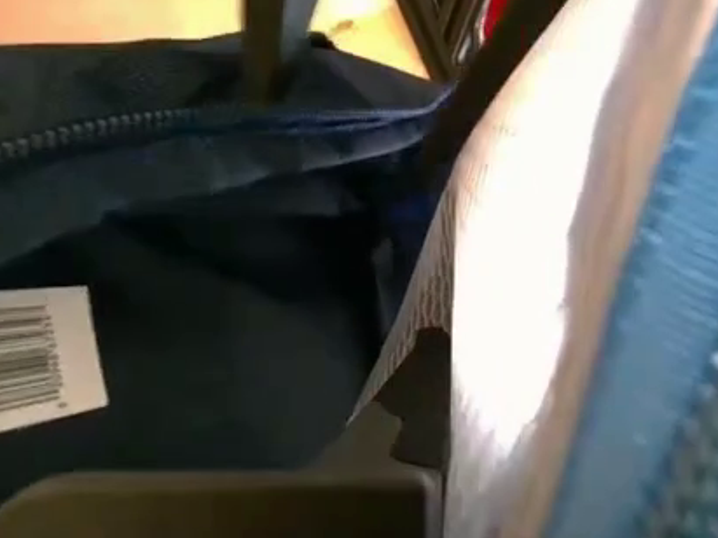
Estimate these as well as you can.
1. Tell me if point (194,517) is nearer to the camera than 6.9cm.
yes
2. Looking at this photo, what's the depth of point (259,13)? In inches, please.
4.5in, roughly.
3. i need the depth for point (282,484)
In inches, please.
Around 1.4in.
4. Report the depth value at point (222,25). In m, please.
Depth: 0.217m.
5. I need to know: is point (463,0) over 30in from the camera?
no
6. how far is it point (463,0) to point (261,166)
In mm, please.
About 294mm.
